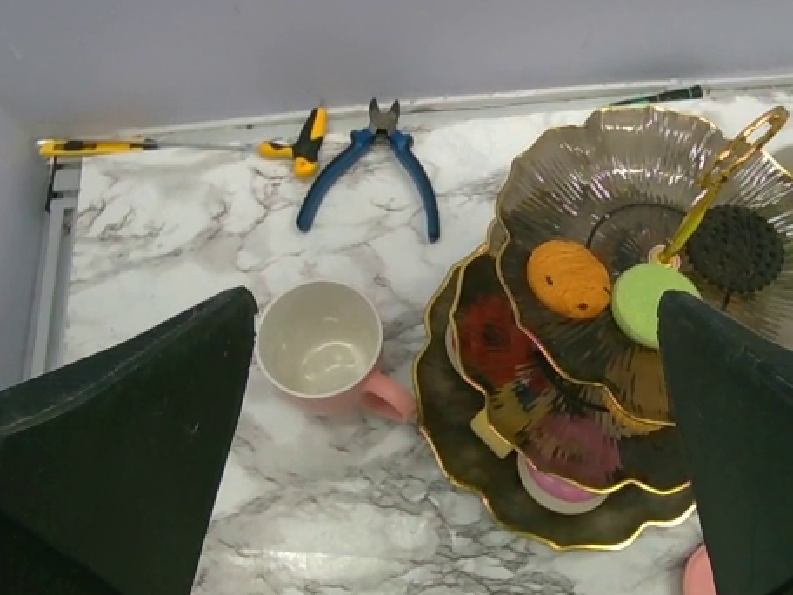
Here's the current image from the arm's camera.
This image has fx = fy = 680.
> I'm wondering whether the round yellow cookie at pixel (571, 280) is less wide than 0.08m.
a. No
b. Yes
b
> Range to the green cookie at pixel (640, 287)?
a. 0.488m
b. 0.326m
b
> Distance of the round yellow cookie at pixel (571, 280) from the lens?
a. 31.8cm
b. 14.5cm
a
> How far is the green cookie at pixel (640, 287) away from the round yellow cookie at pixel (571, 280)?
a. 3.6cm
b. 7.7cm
a
